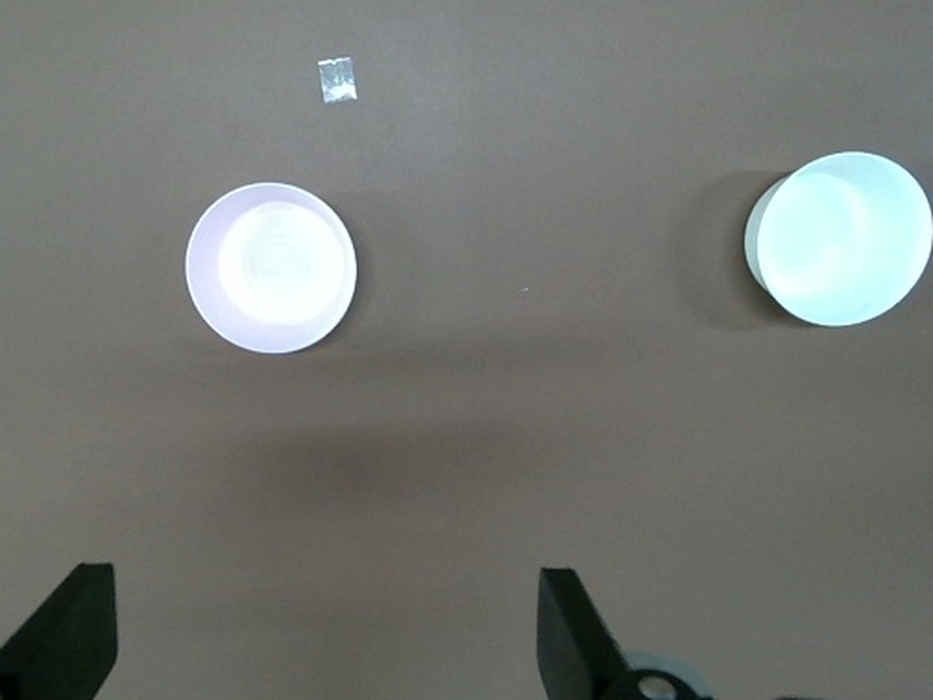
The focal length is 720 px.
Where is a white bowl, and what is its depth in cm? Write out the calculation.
Pixel: (841, 239)
Edge pixels: (798, 168), (886, 312)
Apparent span = √((886 − 798)² + (312 − 168)²) = 169 px
Real span ≈ 11.6 cm
Depth = focal length × real span ÷ apparent span = 720 × 11.6 ÷ 169 = 49.4 cm
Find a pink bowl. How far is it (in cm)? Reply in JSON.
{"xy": [272, 268], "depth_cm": 54.2}
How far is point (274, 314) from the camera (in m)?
0.546
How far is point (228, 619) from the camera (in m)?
0.586
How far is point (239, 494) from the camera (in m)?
0.569
